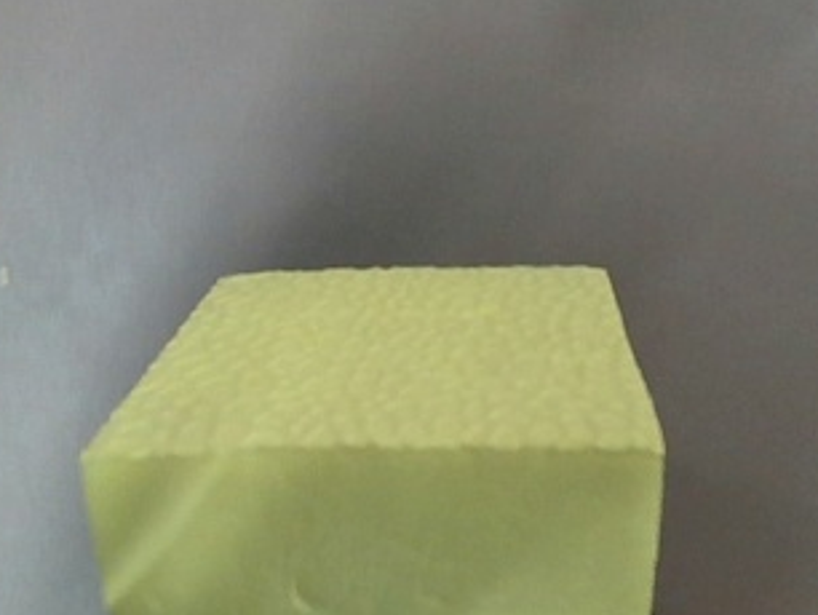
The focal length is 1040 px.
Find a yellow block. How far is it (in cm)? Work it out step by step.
Location: (375, 493)
Edges: (97, 553), (656, 553)
Span in the image = 656 - 97 = 559 px
Physical span ≈ 5.6 cm
Depth = focal length * physical span / span in the image = 1040 * 5.6 / 559 = 10.4 cm
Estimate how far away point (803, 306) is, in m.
0.302
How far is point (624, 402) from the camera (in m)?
0.111
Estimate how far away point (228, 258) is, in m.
0.296
